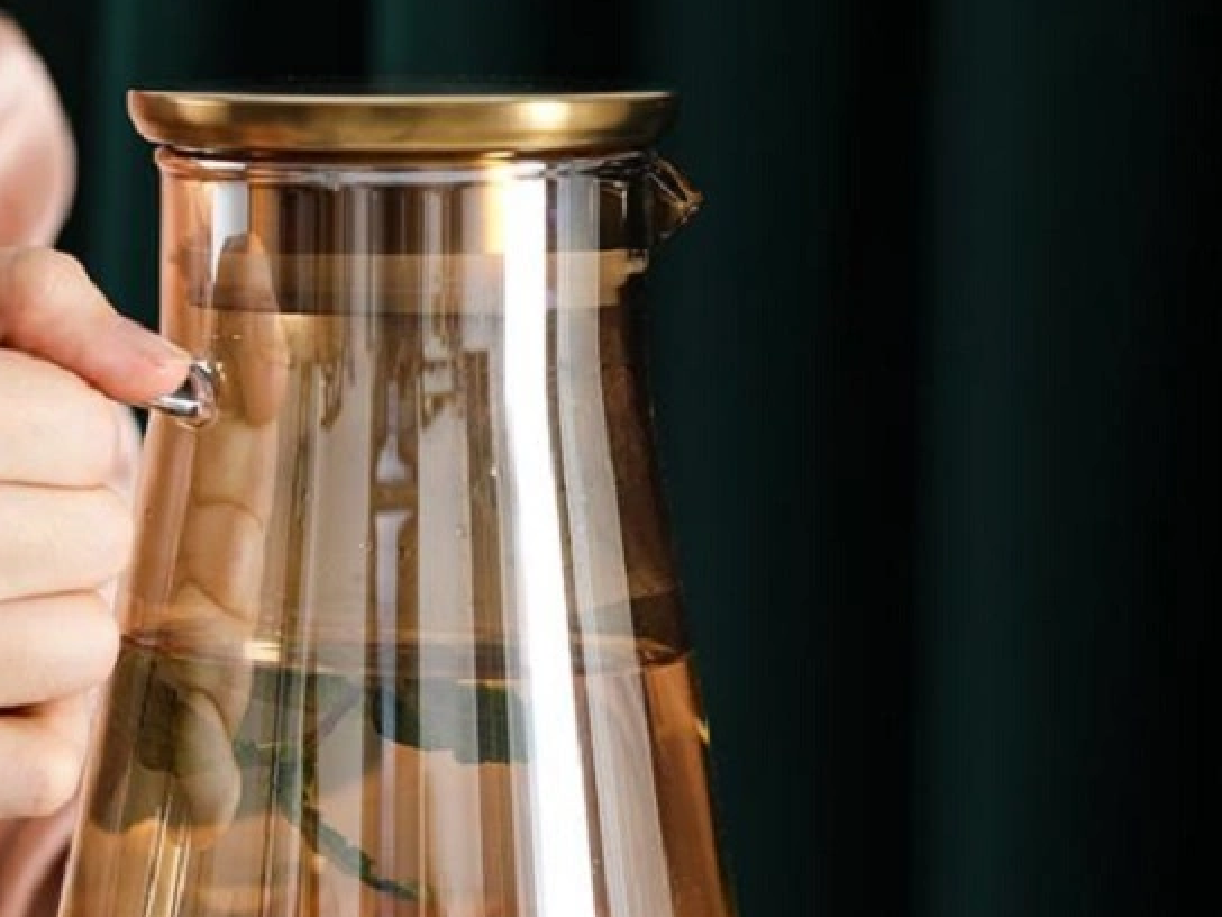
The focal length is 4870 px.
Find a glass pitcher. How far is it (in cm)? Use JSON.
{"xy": [394, 823], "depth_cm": 82.4}
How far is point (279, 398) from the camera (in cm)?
84.0
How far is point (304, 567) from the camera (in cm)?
83.2
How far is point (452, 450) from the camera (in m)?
0.834
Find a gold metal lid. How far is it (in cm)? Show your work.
Pixel: (403, 120)
Opposite edges: (133, 120), (672, 120)
Apparent size = 672 - 133 = 539 px
Physical size ≈ 9.0 cm
Depth = focal length * physical size / apparent size = 4870 * 9.0 / 539 = 81.3 cm
